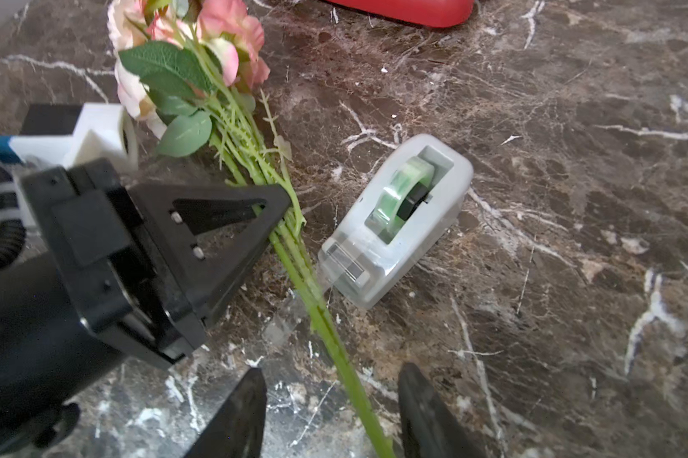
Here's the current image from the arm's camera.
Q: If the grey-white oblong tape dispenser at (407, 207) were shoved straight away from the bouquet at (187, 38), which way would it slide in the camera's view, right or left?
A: Right
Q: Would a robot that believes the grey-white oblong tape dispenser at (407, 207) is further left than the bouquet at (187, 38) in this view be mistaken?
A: Yes
